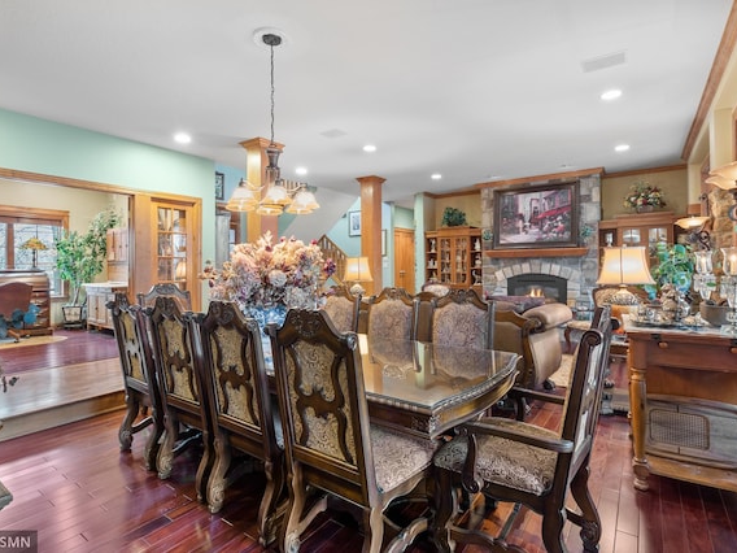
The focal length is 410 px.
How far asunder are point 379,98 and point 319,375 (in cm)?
297

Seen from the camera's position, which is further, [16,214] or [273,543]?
[16,214]

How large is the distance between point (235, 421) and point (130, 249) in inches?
155

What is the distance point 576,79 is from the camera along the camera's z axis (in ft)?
11.2

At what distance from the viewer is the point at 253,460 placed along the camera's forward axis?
2529 millimetres

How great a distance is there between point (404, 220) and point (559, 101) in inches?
255

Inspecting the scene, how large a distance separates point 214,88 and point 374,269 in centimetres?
373

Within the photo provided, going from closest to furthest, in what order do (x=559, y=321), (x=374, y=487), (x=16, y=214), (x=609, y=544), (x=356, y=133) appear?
(x=374, y=487), (x=609, y=544), (x=559, y=321), (x=356, y=133), (x=16, y=214)

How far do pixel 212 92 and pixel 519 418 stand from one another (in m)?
3.53

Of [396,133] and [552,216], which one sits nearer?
[396,133]

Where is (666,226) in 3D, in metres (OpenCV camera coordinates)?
(4.63, -0.78, 6.36)

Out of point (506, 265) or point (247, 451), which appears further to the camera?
point (506, 265)

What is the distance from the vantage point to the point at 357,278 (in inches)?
225

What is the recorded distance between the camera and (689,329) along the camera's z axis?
2.24 meters

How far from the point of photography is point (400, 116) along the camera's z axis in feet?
13.7

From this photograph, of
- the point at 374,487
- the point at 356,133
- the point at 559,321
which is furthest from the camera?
the point at 356,133

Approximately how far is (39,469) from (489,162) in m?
6.03

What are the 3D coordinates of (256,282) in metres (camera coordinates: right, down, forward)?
(-0.68, 0.04, 2.46)

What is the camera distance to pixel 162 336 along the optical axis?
2.40 m

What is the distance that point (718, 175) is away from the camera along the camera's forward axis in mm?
2008

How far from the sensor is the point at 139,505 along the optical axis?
2.15m

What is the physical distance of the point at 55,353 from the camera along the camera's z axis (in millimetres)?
5250

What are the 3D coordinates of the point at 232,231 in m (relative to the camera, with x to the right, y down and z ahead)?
(-3.03, -1.00, 9.15)
